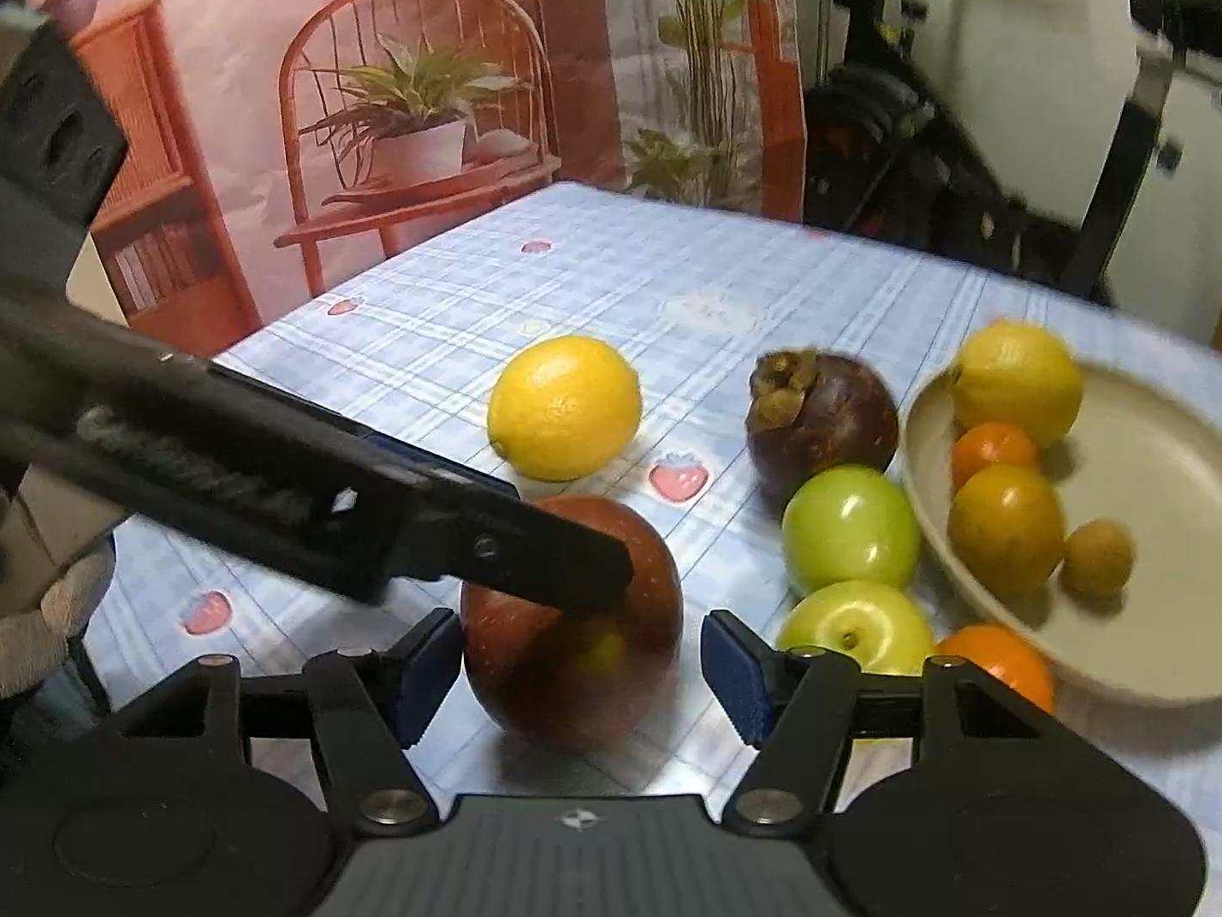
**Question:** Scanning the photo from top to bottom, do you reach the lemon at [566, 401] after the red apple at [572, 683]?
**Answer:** No

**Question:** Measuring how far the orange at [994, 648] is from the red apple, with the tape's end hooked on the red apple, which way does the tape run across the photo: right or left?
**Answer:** Right

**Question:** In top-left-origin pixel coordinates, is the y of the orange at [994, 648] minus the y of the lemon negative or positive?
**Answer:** Positive

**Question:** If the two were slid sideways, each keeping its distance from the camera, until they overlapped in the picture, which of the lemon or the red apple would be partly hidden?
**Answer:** The lemon

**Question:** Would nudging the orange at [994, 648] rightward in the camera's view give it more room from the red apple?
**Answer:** Yes

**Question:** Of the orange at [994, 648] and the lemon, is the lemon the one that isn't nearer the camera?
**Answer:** Yes

